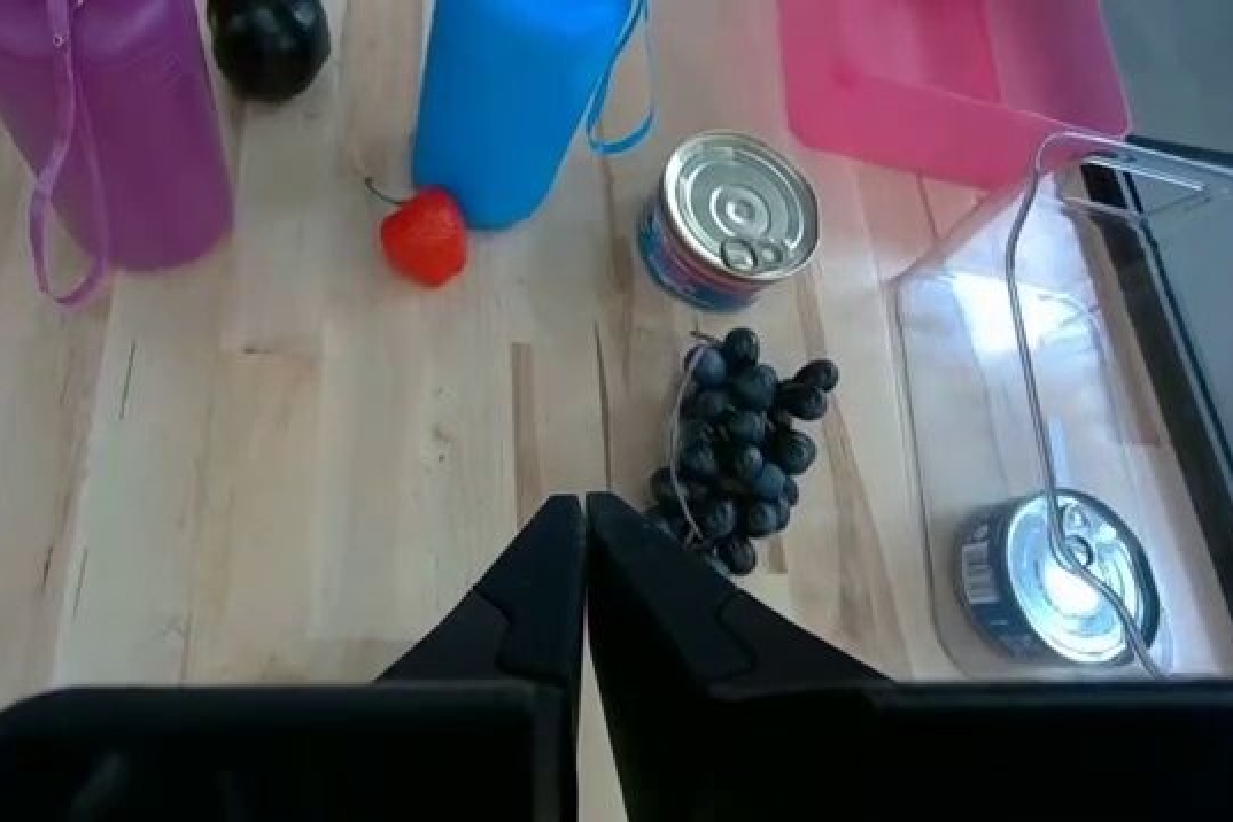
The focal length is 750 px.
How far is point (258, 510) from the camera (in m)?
0.309
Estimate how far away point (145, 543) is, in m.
0.295
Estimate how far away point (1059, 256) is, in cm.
47.3
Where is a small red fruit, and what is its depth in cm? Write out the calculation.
Pixel: (425, 237)
Opposite edges: (404, 200), (445, 282)
Size in the image = √((445 − 404)² + (282 − 200)²) = 92 px
Actual size ≈ 4.1 cm
Depth = focal length × actual size ÷ size in the image = 750 × 4.1 ÷ 92 = 33.4 cm
